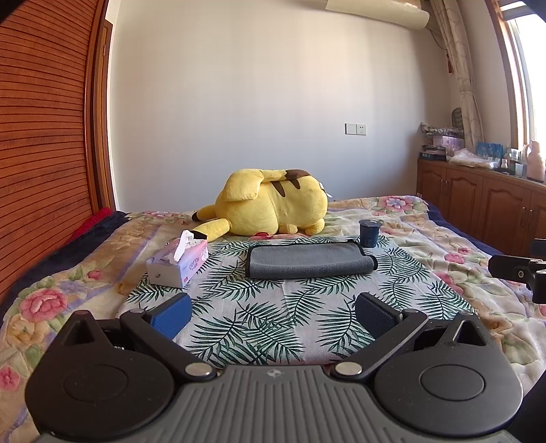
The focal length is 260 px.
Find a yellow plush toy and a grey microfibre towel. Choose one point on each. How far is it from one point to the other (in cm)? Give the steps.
Yellow plush toy: pixel (256, 200), depth ≈ 78.9 cm
Grey microfibre towel: pixel (313, 260), depth ≈ 57.5 cm
Gap across the image ≈ 22.1 cm
Depth gap = 78.9 - 57.5 = 21.4 cm
Total distance = √(gap across the image² + depth gap²) = √(22.1² + 21.4²) = 30.8 cm
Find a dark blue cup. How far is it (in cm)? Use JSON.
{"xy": [368, 226], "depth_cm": 64.7}
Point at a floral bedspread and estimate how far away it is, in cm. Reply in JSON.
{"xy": [97, 285], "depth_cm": 47.5}
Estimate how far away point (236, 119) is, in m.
1.620
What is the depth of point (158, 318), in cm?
10.1
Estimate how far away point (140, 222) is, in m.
0.875
